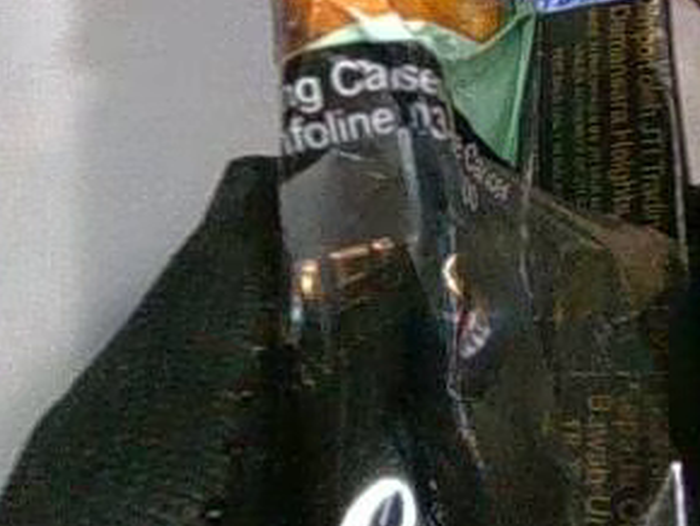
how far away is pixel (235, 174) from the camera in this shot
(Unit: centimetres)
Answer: 9.3 centimetres
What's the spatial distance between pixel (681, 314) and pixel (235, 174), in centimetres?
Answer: 4.2 centimetres
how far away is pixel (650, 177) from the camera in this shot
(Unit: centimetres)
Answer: 9.3 centimetres
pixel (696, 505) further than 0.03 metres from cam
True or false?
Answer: True
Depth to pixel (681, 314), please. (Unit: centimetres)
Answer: 8.1 centimetres
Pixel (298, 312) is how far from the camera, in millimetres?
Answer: 74 millimetres
